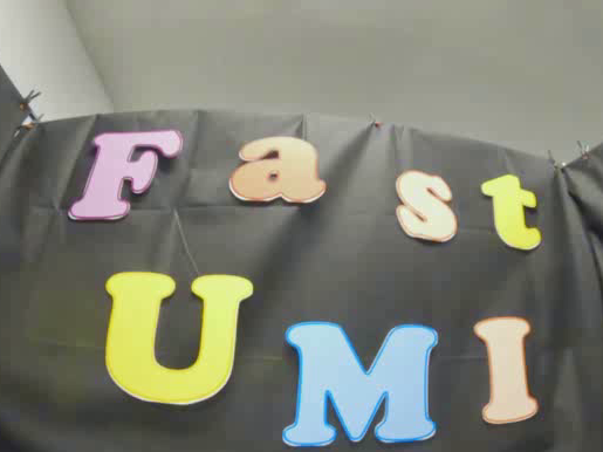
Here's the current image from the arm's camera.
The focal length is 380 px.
Estimate how far from the lens the spot at pixel (163, 342) is.
74.3 centimetres
What distance is the spot at pixel (151, 191) from the camera at?
98.8 centimetres
Can you tell how far the spot at pixel (33, 254) is from the camera?
81.2 centimetres
At what distance from the camera does the spot at pixel (446, 378) appear?
74.8 centimetres
